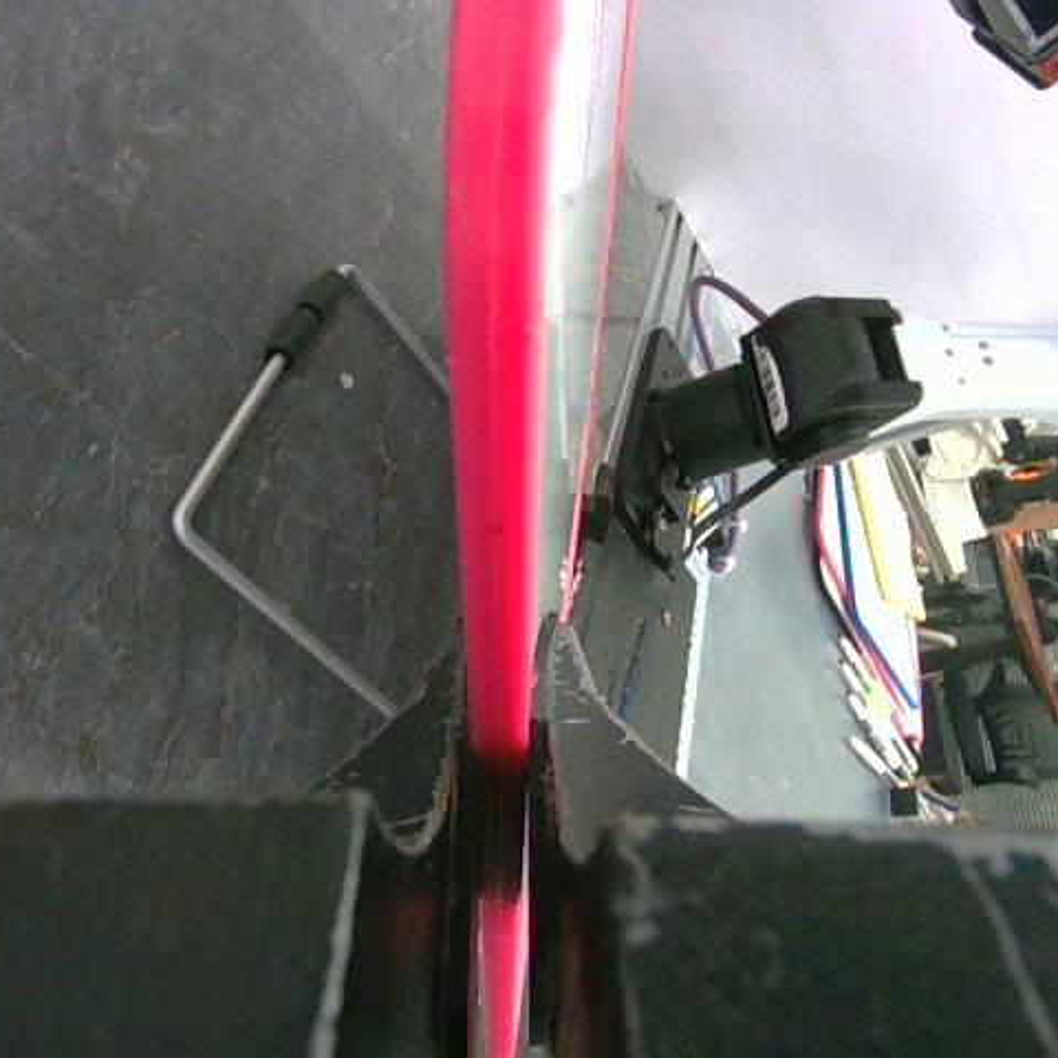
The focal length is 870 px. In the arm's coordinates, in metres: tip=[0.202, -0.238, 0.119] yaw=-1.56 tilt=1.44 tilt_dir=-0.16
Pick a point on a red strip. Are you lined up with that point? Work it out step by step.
Red strip: at (499, 441)
Going straight down, the gripper lands at: (129, 752)
Offset right in the picture: about -0.068 m (measured in the arm's xy plane; from this camera angle, the point appears right of the landing spot)
Offset up in the picture: about -0.017 m (measured in the arm's xy plane; from this camera angle, the point appears above the landing spot)
Picture right, in the arm's axes = (cos(yaw), sin(yaw)) = (cos(-1.56), sin(-1.56)) = (0.011, -1.000)
Picture up, in the arm's axes = (-sin(yaw), cos(yaw)) = (1.000, 0.011)
Move = offset right * picture right + offset up * picture up = -0.068 * (0.011, -1.000) + (-0.017) * (1.000, 0.011) = (-0.018, 0.068) m
Goal = tip + move = (0.202, -0.238) + (-0.018, 0.068) = (0.184, -0.170) m
Distance to move = sqrt((-0.018)^2 + 0.068^2) = 0.070 m
Lined up (within 0.02 m)? 0.070 >= 0.02, so no
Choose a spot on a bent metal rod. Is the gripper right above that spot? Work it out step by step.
Bent metal rod: at (184, 512)
Going straight down, the gripper lands at: (129, 752)
Offset right in the picture: about 0.001 m
Offset up in the picture: about 0.069 m
Picture right, in the arm's axes = (cos(yaw), sin(yaw)) = (cos(-1.56), sin(-1.56)) = (0.011, -1.000)
Picture up, in the arm's axes = (-sin(yaw), cos(yaw)) = (1.000, 0.011)
Move = offset right * picture right + offset up * picture up = 0.001 * (0.011, -1.000) + 0.069 * (1.000, 0.011) = (0.069, 0.000) m
Goal = tip + move = (0.202, -0.238) + (0.069, 0.000) = (0.271, -0.238) m
Distance to move = sqrt(0.069^2 + 0.000^2) = 0.069 m
Lined up (within 0.02 m)? 0.069 >= 0.02, so no
